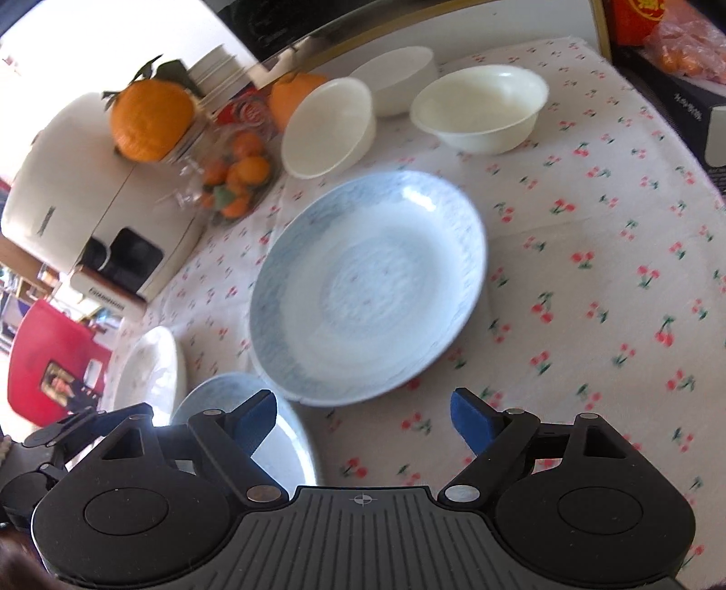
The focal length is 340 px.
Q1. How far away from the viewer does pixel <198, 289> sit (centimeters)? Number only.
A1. 36.5

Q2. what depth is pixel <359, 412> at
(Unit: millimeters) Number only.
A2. 199

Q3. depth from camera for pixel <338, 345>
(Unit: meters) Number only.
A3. 0.221

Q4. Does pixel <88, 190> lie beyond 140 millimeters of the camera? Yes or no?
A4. Yes.

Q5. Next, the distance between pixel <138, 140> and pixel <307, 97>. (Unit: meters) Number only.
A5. 0.184

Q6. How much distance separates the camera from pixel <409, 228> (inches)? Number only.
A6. 9.2

